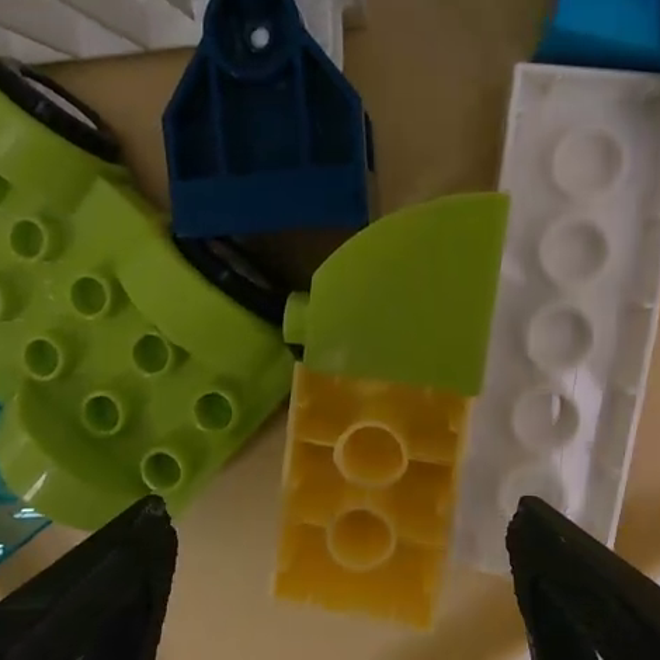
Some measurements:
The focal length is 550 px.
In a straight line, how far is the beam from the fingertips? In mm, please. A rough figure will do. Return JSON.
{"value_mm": 55}
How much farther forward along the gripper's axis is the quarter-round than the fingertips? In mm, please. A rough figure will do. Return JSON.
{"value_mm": 11}
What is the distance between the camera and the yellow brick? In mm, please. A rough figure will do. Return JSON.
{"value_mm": 98}
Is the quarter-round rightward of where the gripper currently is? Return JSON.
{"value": true}
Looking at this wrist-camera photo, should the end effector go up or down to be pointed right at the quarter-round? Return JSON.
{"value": "up"}
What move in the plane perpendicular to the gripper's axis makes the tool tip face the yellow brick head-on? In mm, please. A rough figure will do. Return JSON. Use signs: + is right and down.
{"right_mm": 4, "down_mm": 12}
